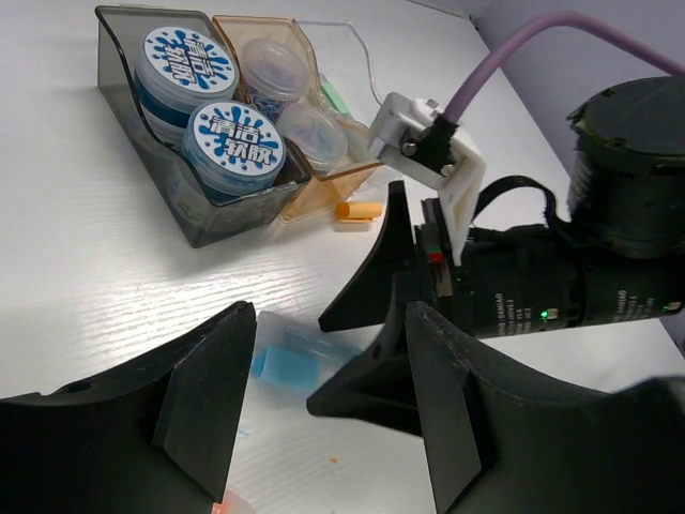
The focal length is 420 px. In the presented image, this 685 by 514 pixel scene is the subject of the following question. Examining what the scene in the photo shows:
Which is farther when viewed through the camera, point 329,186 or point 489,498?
point 329,186

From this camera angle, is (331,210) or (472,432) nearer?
(472,432)

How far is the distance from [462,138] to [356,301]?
0.476 ft

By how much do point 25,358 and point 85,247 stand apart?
7.2 centimetres

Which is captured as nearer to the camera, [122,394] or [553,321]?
[122,394]

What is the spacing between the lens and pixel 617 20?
2.116 feet

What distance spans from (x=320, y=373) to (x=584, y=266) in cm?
18.3

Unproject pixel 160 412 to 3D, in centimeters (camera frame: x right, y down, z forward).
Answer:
(-3.4, 2.7, 7.6)

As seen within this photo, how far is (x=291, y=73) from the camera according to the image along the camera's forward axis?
1.133 feet

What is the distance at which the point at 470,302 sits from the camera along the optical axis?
195mm

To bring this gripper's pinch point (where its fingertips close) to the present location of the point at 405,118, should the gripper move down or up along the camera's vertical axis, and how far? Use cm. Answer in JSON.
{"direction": "up", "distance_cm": 7.6}

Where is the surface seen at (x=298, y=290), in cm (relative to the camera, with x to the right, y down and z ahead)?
(-3.6, 2.1, 32.3)

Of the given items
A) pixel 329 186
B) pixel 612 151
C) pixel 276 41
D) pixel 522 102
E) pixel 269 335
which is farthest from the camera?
pixel 522 102

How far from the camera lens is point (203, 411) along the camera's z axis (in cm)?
9.8

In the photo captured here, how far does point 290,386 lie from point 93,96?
0.256 metres

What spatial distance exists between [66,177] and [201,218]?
9.6 cm

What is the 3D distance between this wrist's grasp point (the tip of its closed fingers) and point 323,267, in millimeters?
196

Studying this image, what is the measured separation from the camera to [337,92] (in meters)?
0.462

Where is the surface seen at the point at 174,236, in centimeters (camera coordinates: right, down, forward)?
(-11.9, -1.9, 29.1)

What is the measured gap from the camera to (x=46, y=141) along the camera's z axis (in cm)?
27.5

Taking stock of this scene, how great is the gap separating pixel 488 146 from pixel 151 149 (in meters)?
0.459

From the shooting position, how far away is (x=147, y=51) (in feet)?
0.844

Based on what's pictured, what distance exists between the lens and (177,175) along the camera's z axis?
0.264 m

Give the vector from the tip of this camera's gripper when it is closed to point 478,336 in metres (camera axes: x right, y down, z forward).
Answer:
(0.073, 0.021, 0.060)

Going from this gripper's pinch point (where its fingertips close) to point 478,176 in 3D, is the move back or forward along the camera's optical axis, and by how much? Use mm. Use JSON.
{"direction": "forward", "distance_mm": 31}

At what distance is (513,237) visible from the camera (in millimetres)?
210

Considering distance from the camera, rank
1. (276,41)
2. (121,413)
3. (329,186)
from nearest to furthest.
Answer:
(121,413) < (329,186) < (276,41)
